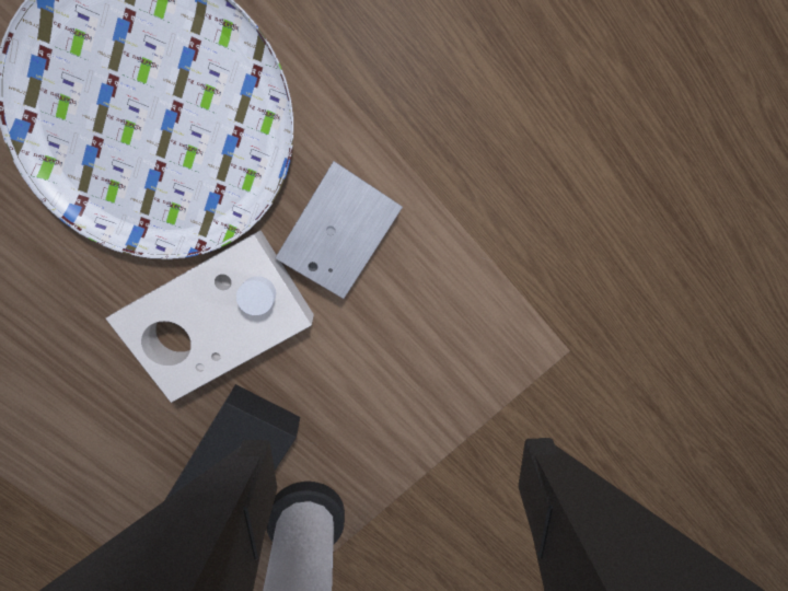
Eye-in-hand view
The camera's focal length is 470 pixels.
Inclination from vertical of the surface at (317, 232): 90°
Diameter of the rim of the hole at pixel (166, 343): 2 in
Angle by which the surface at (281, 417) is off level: 90°
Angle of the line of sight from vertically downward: 16°
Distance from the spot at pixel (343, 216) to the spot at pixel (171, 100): 7 in
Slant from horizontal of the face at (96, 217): 20°
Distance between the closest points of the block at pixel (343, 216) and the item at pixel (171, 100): 1 in
